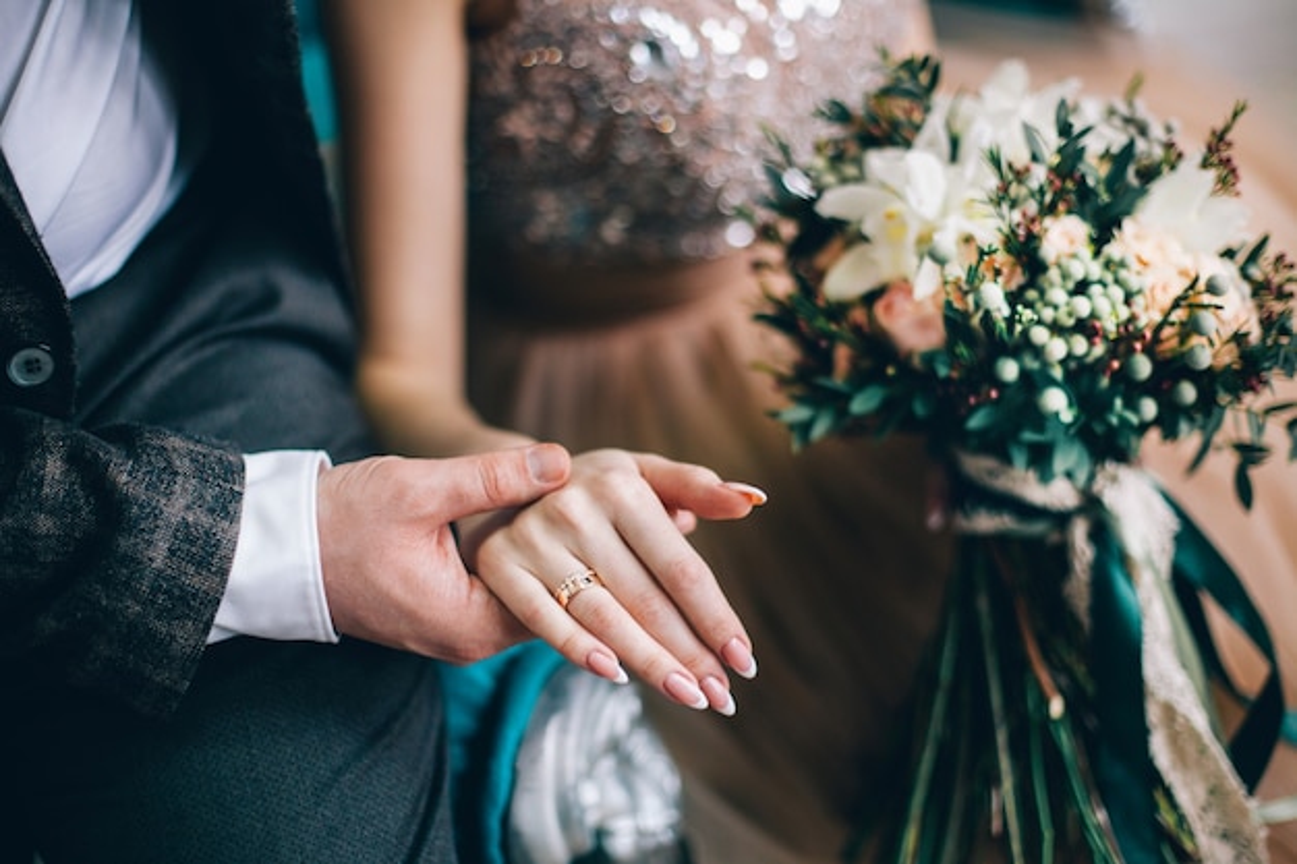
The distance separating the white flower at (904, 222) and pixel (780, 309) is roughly 0.088 meters.
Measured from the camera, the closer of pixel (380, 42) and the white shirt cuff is the white shirt cuff.
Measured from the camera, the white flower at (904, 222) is 0.630 meters away.
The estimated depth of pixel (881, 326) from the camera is 0.642 meters.
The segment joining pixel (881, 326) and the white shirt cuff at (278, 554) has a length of 0.315 meters.
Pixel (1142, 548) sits 0.666 meters from the camera.
